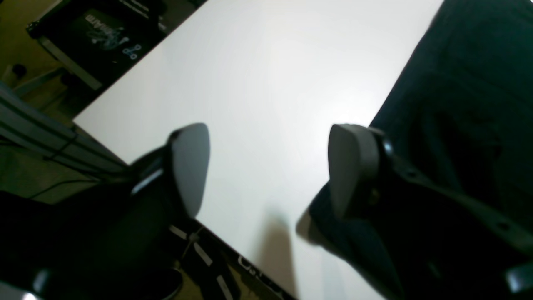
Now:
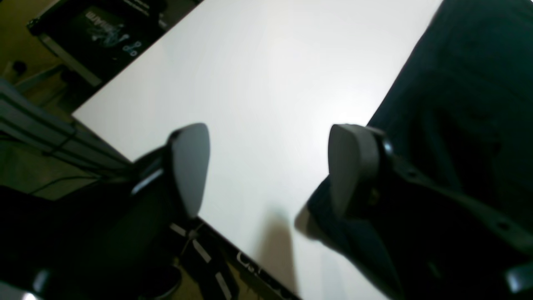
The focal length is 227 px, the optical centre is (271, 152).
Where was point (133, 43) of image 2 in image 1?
[133, 46]
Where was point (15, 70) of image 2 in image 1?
[14, 73]
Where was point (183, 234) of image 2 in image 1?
[184, 237]
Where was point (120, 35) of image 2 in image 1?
[119, 38]
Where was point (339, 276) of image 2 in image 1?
[342, 282]
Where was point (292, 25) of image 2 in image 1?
[292, 29]
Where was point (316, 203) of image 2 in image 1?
[318, 208]
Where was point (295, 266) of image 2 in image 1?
[296, 272]
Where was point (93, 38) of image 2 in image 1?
[93, 41]
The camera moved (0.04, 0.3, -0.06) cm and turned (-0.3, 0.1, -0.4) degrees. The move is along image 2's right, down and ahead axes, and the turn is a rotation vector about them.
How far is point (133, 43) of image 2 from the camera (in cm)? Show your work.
Same point in image 1: (133, 46)
Lens distortion: small
With the camera's turn undone = (133, 46) rotated by (0.3, -0.1, 0.4) degrees = (133, 43)
Parallax in x = 133 - 133 = 0 px, too small to triangulate
Estimated depth ≈ 83.9 cm
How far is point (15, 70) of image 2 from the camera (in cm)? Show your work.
Same point in image 1: (14, 73)
Lens distortion: too large to triangulate
Estimated depth ≈ 128.6 cm
